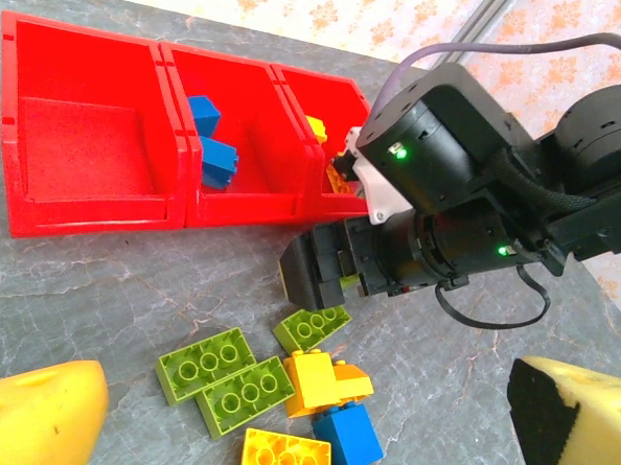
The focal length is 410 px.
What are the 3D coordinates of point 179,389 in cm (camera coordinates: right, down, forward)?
(-9.1, 10.8, 28.1)

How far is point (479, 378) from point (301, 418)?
0.699ft

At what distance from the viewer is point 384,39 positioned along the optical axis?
80.3cm

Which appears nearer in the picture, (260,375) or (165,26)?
(260,375)

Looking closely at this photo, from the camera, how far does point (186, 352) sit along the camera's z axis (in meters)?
0.291

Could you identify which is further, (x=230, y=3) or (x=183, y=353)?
(x=230, y=3)

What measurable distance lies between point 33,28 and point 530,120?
31.63 inches

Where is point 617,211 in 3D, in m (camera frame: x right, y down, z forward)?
(0.138, -0.009, 0.187)

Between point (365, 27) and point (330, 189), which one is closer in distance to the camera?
point (330, 189)

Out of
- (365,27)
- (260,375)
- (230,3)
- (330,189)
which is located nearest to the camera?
(260,375)

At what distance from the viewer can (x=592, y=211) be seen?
0.192 meters

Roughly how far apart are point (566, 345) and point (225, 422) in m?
0.461

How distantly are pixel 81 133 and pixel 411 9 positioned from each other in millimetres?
658

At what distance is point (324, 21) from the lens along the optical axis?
2.350 ft

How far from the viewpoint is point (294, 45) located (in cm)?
67.2

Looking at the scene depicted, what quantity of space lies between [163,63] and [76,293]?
0.699ft

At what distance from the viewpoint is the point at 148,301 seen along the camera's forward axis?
316 mm

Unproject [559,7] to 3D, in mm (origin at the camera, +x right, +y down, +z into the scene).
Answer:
(447, -403, 739)

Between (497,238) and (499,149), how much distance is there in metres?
0.051

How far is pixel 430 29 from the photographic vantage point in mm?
833

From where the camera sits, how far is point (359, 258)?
0.999ft

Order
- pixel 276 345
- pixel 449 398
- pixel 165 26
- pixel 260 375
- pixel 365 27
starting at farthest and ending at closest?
pixel 365 27 → pixel 165 26 → pixel 449 398 → pixel 276 345 → pixel 260 375

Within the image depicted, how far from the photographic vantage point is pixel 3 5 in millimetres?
424
